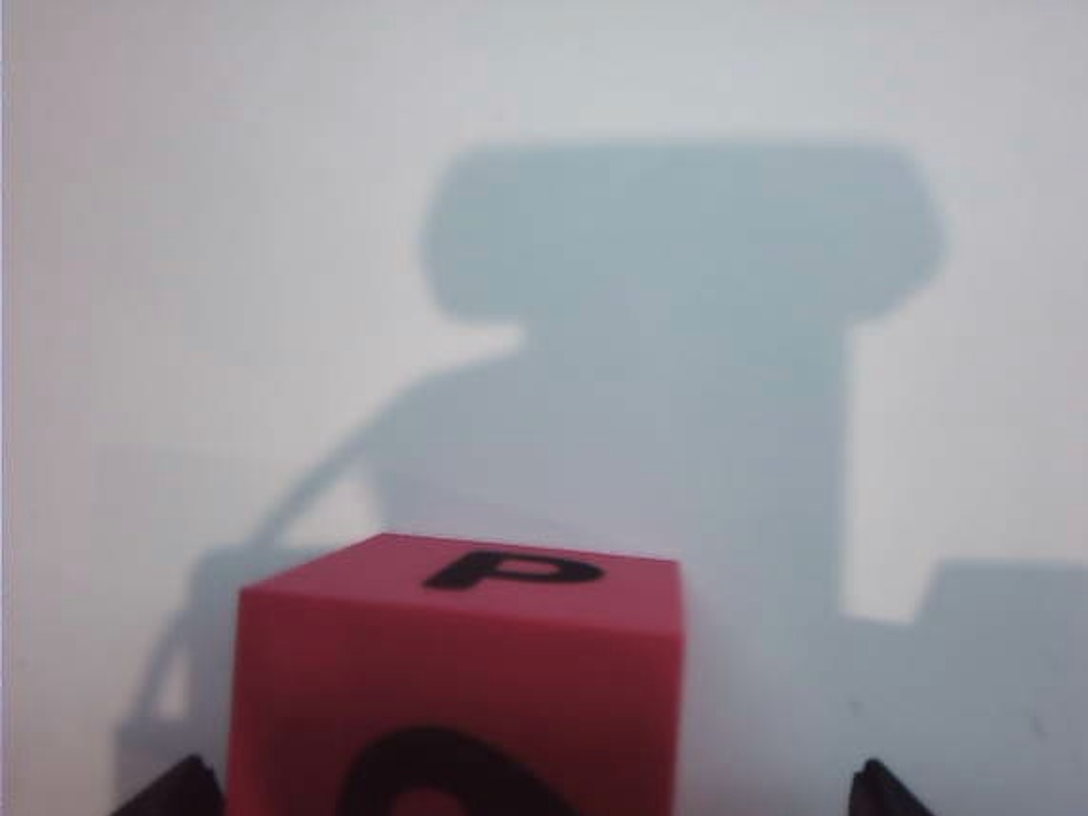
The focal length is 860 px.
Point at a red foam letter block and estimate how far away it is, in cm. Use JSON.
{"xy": [454, 733], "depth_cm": 9.6}
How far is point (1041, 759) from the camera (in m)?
0.144
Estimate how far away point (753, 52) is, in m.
0.143
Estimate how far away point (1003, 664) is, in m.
0.144
